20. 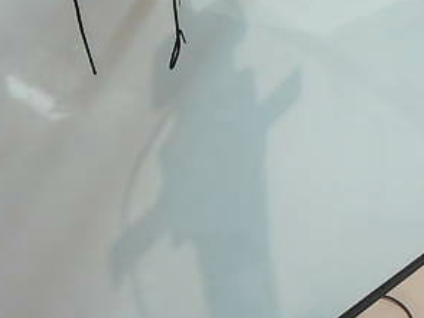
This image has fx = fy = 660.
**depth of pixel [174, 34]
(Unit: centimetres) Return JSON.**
{"answer_cm": 48.2}

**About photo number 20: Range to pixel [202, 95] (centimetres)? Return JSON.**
{"answer_cm": 51.6}

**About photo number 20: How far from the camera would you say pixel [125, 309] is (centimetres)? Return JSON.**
{"answer_cm": 53.1}

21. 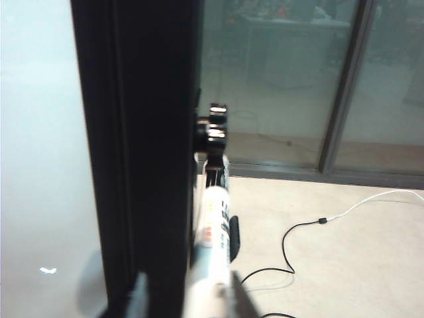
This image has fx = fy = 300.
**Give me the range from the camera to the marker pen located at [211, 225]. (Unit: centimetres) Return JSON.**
{"answer_cm": 12.1}

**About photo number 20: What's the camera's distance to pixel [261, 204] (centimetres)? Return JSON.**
{"answer_cm": 59.1}

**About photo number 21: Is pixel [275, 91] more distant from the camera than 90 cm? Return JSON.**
{"answer": true}

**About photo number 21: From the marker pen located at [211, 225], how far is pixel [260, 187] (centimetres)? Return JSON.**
{"answer_cm": 162.3}

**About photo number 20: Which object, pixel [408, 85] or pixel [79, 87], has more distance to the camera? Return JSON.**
{"answer": "pixel [408, 85]"}

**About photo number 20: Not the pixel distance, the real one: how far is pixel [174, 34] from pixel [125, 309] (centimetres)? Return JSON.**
{"answer_cm": 21.4}

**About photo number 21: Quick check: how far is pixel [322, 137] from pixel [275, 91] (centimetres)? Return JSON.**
{"answer_cm": 39.4}

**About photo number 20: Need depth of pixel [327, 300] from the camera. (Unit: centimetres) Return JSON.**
{"answer_cm": 69.6}

